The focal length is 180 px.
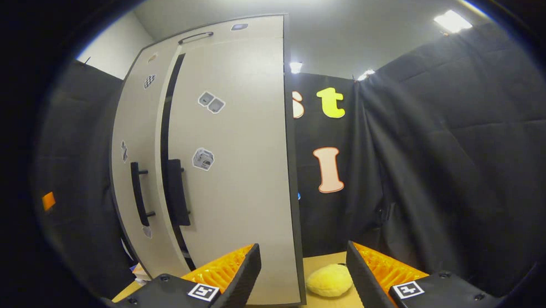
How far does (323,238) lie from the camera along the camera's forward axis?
3.025ft

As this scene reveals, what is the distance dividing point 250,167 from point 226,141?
68 mm

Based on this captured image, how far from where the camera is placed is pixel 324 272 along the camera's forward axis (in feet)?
1.55

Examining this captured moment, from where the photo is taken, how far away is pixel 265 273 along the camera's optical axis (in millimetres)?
311

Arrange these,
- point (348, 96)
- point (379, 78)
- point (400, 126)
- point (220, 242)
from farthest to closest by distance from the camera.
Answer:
point (348, 96)
point (379, 78)
point (400, 126)
point (220, 242)

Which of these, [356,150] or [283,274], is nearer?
[283,274]

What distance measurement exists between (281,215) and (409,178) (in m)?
0.77

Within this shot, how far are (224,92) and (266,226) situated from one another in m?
0.30

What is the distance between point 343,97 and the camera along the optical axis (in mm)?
1125

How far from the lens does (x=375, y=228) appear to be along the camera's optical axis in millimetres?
848

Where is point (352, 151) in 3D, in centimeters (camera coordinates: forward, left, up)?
(103.9, -50.1, 2.8)

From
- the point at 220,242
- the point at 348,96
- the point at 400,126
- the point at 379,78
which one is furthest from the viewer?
the point at 348,96

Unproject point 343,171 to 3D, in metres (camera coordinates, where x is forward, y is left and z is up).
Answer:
(1.011, -0.430, -0.115)

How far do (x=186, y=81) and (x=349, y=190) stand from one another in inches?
40.69

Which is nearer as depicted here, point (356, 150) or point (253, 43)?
point (253, 43)

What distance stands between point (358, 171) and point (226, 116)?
0.94 m

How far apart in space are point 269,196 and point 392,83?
1024 mm

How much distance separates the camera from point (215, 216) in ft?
1.00

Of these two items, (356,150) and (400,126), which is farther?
(356,150)

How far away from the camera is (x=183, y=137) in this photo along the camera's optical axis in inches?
11.95

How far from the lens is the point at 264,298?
1.013 feet

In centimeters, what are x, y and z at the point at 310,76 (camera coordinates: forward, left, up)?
(114.9, -24.8, 64.4)

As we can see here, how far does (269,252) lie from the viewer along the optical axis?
0.31 metres
